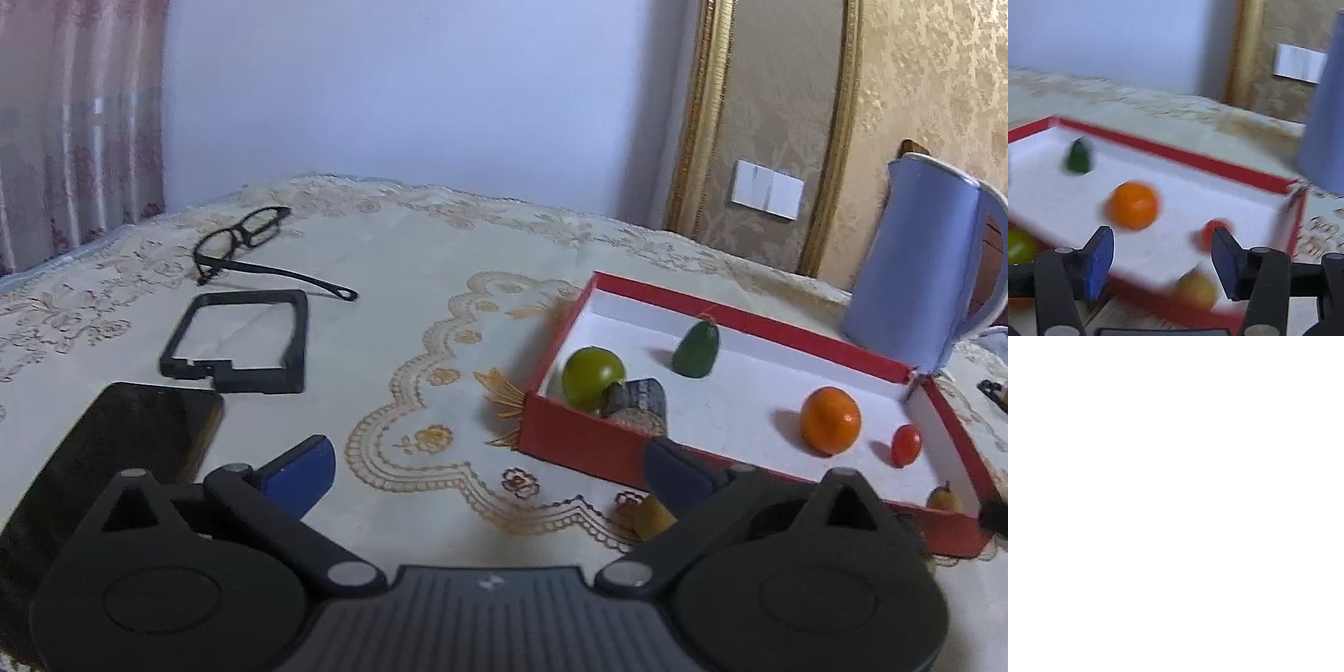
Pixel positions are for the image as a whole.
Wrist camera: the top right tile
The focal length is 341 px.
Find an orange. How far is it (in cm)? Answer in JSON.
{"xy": [1133, 205], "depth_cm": 27.4}
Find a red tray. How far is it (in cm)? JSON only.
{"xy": [1176, 152], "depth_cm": 37.4}
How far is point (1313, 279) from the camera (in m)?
0.08
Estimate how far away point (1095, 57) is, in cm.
105.5
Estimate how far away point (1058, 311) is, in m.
0.06
